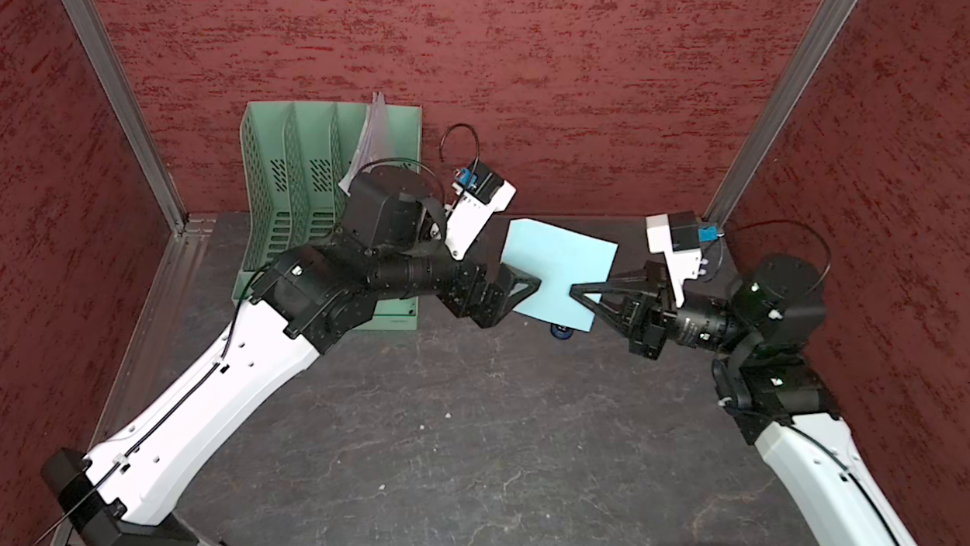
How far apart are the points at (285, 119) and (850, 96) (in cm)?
93.3
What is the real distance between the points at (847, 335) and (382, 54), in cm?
88.3
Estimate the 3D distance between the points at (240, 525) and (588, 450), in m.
0.550
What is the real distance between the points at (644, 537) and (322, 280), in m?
0.673
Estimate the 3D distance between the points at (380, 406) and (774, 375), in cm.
59.7
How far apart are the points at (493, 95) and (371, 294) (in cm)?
67.6
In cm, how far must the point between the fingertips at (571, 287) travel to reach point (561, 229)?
7.0
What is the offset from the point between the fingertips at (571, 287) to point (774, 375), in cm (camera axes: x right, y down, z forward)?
16.9, 8.1, -9.1
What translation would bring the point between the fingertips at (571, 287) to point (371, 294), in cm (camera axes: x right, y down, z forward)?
-21.1, 0.1, -14.9
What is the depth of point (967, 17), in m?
0.699
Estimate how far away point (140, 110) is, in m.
1.054
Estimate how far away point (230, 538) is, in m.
0.820
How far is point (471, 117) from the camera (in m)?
1.068
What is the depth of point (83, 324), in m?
0.940
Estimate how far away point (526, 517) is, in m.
0.843
